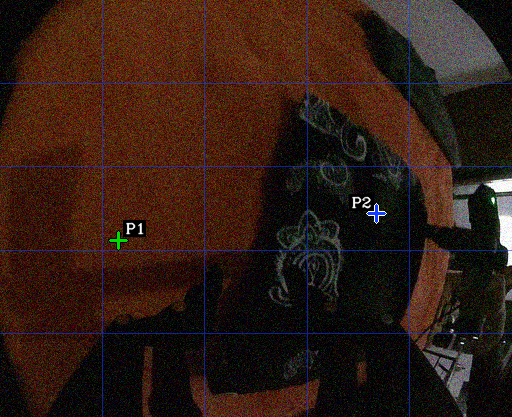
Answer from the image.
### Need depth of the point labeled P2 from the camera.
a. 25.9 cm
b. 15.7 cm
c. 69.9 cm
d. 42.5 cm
b

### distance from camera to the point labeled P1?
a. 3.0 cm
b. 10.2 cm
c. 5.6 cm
b

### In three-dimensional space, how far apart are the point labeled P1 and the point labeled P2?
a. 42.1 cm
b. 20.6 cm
b

